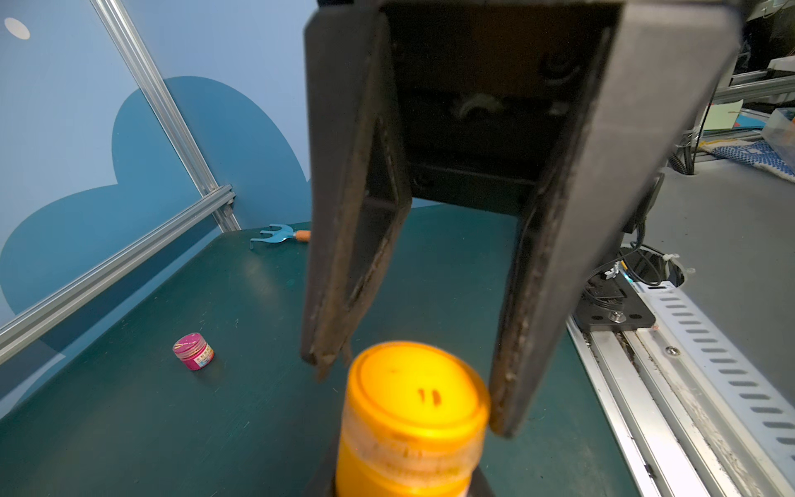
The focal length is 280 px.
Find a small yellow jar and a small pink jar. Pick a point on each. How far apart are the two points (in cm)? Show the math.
Small yellow jar: pixel (415, 413), depth ≈ 5.9 cm
Small pink jar: pixel (194, 353), depth ≈ 34.2 cm
Offset in the image plane ≈ 25.5 cm
Depth offset = 34.2 − 5.9 = 28.3 cm
Straight-line distance = √(offset in the image plane² + depth offset²) = √(25.5² + 28.3²) = 38.1 cm
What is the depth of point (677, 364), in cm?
25.5
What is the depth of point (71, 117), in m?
0.44
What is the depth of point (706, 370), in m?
0.25
